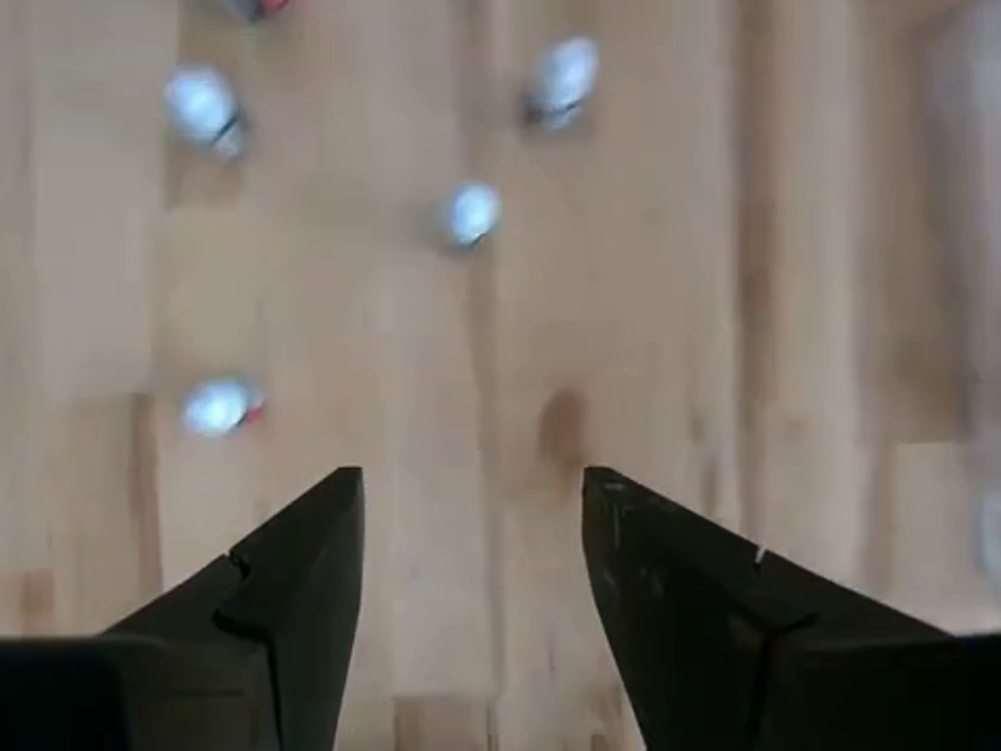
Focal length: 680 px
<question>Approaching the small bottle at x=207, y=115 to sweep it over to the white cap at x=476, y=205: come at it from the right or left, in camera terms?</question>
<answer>left</answer>
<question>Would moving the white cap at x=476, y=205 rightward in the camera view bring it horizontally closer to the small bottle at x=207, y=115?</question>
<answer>no</answer>
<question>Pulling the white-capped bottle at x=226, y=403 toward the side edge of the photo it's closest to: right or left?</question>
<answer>left</answer>
